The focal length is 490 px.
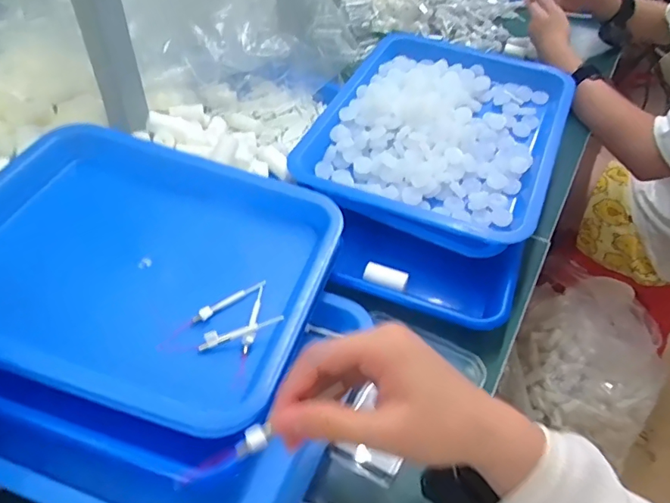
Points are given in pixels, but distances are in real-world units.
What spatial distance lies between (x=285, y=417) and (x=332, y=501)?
0.392 ft

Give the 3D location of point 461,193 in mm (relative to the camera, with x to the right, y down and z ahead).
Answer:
(135, -62, 517)

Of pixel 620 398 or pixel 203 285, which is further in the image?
pixel 620 398

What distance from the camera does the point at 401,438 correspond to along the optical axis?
0.24m

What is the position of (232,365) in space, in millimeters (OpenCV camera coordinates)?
(-73, 81, 359)

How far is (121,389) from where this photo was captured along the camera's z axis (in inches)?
13.15

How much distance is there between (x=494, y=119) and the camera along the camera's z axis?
0.58 metres

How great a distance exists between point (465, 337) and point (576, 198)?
0.66 m

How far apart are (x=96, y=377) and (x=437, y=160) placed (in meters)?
0.38

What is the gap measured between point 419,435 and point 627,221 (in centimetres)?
85.8

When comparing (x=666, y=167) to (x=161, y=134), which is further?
(x=666, y=167)

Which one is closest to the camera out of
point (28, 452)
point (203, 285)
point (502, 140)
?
point (28, 452)

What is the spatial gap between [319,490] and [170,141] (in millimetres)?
368

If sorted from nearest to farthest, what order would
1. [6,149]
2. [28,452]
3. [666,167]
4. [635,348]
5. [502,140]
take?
[28,452], [6,149], [502,140], [666,167], [635,348]

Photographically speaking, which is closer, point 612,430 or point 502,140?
point 502,140

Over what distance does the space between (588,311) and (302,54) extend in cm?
79.7

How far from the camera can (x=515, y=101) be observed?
24.21 inches

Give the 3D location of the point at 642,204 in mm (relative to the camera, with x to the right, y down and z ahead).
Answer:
(570, -86, 885)

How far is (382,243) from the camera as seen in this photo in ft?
1.66

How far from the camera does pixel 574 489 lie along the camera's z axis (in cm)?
25.6

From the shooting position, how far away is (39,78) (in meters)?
0.63

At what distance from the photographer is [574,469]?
25.8cm

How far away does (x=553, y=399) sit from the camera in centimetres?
93.3
